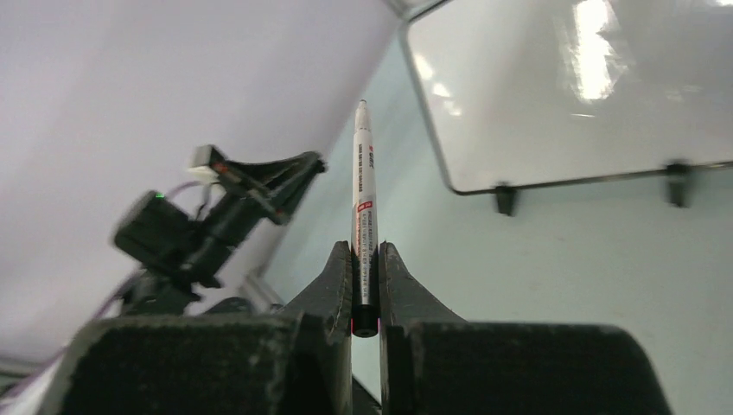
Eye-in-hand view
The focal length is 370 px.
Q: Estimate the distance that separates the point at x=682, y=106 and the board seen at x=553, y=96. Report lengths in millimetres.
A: Estimated: 93 mm.
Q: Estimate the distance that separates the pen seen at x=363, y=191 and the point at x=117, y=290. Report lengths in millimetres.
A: Estimated: 438 mm.
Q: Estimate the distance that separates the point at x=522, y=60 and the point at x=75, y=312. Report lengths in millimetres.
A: Estimated: 817 mm.
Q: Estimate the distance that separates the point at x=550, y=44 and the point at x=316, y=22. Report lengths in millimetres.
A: Estimated: 622 mm.
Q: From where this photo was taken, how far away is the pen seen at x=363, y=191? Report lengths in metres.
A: Around 0.154 m.
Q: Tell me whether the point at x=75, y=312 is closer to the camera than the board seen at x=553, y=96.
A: No
